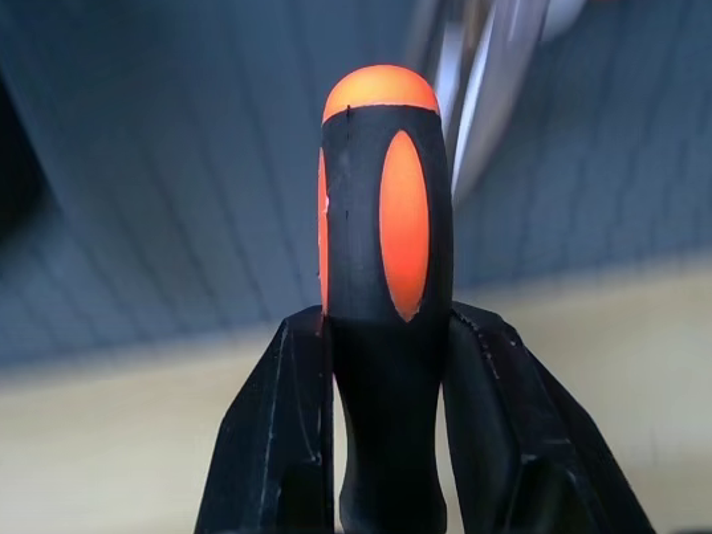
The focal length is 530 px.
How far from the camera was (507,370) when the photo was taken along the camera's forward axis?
7.5 cm

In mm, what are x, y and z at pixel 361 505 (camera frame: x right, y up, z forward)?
(1, -45, 97)

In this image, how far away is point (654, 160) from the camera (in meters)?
0.251

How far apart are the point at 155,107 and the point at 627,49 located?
18.9 cm

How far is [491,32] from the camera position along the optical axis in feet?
0.647

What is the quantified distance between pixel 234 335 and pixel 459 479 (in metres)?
0.252

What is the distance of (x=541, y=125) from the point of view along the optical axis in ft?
0.754

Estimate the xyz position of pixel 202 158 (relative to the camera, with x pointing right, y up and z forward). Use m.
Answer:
(-0.068, 0.048, 0.229)

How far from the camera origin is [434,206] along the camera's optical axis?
0.290 feet

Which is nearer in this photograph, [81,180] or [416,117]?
[416,117]

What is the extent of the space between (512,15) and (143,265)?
209 mm

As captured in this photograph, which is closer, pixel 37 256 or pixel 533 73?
pixel 533 73

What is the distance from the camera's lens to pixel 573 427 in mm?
68

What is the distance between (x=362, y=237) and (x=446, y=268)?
16 mm

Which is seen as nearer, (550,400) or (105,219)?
(550,400)

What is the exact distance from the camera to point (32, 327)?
30.5 cm

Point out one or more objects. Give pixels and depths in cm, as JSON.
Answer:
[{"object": "orange-and-black screwdriver", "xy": [382, 276], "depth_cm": 8.7}]

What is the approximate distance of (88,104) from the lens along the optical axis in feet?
0.677
